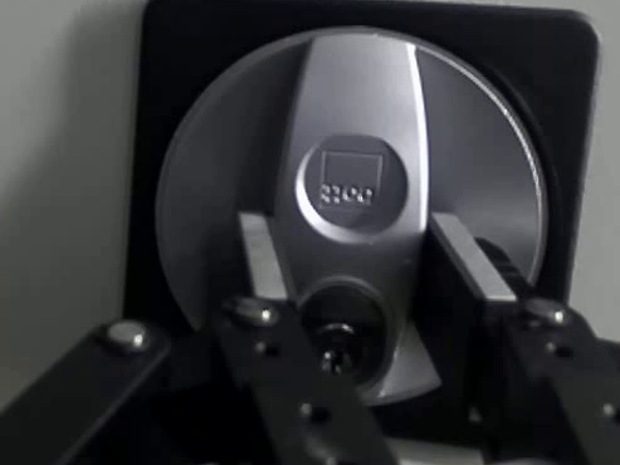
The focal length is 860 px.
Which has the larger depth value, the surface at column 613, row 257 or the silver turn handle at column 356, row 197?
Looks like the surface at column 613, row 257.
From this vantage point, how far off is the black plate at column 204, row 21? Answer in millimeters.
It's 183 mm away.
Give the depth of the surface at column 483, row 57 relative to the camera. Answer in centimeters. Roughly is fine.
It's roughly 19 cm from the lens.
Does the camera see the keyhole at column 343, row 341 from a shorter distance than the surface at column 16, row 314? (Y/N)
Y.
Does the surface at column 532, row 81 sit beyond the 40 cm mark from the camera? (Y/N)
N.
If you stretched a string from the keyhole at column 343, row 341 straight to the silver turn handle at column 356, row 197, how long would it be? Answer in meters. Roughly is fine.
Looks like 0.03 m.
